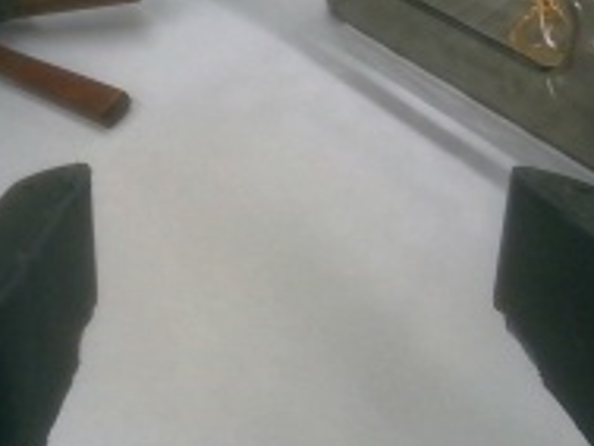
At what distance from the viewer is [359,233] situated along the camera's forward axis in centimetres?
22.6

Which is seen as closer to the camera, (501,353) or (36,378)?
(36,378)

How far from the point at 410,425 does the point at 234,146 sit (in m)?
0.118

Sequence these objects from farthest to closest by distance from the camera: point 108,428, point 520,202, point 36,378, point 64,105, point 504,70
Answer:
point 64,105
point 504,70
point 108,428
point 520,202
point 36,378

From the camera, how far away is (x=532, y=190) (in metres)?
0.093

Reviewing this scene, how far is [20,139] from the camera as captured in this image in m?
0.270

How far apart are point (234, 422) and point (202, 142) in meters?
0.109

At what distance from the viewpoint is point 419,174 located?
0.781 feet

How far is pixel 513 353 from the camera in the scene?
0.198m

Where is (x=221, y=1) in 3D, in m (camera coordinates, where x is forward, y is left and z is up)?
(0.310, 0.035, 0.104)

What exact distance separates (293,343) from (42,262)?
138mm

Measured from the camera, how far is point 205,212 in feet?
0.781

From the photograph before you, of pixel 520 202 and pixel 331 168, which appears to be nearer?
pixel 520 202

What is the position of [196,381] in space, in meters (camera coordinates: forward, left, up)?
(0.202, 0.030, -0.046)

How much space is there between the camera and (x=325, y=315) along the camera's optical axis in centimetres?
21.0

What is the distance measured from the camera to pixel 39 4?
298 mm

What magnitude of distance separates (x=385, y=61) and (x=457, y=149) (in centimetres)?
5.3

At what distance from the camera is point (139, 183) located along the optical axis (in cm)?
24.9

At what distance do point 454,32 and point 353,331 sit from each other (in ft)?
0.359

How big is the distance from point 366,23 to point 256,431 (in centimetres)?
16.7

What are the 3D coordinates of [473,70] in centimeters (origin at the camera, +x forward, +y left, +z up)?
(24.3, -6.2, 5.4)

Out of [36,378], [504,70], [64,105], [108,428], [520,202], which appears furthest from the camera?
[64,105]

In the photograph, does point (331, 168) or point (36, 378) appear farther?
point (331, 168)
